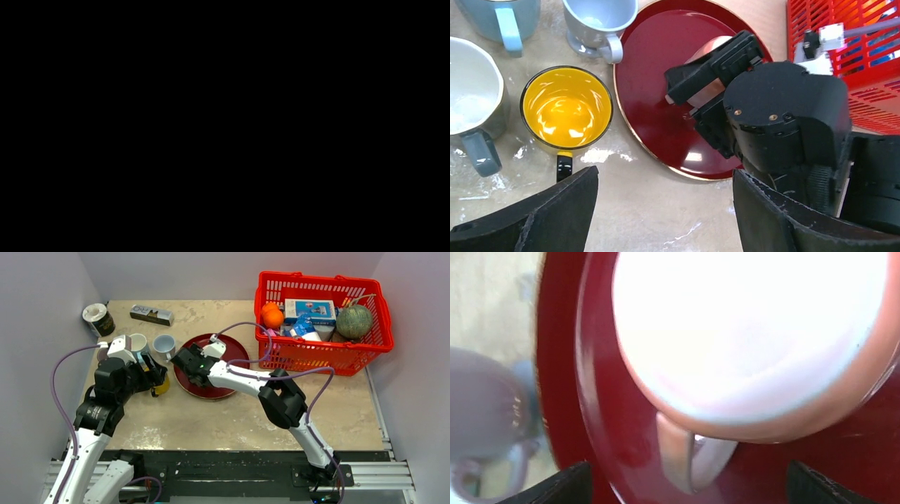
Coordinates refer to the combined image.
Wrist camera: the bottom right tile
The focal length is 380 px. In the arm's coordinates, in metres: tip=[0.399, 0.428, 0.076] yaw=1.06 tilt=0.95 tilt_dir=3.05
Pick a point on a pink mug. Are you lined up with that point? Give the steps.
Pink mug: at (760, 307)
Going straight down, the gripper lands at: (733, 460)
Gap right in the image ≈ 0.044 m
Gap up in the image ≈ 0.049 m
Image right, in the arm's axes = (cos(yaw), sin(yaw)) = (cos(1.06), sin(1.06)) = (0.489, 0.872)
Image up, in the arm's axes = (-sin(yaw), cos(yaw)) = (-0.872, 0.489)
Move = gap right × image right + gap up × image up = 0.044 × (0.489, 0.872) + 0.049 × (-0.872, 0.489) = (-0.021, 0.062) m
New position = tip + move = (0.399, 0.428) + (-0.021, 0.062) = (0.378, 0.490) m
Distance to move = √((-0.021)² + 0.062²) = 0.065 m
Lined up (within 0.02 m)? 0.065 ≥ 0.02, so no
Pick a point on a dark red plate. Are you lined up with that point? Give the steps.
Dark red plate: at (893, 464)
Going straight down, the gripper lands at: (733, 460)
Gap right in the image ≈ 0.071 m
Gap up in the image ≈ 0.002 m
Image right, in the arm's axes = (cos(yaw), sin(yaw)) = (cos(1.06), sin(1.06)) = (0.489, 0.872)
Image up, in the arm's axes = (-sin(yaw), cos(yaw)) = (-0.872, 0.489)
Move = gap right × image right + gap up × image up = 0.071 × (0.489, 0.872) + 0.002 × (-0.872, 0.489) = (0.033, 0.063) m
New position = tip + move = (0.399, 0.428) + (0.033, 0.063) = (0.432, 0.491) m
Distance to move = √(0.033² + 0.063²) = 0.071 m
Lined up (within 0.02 m)? 0.071 ≥ 0.02, so no
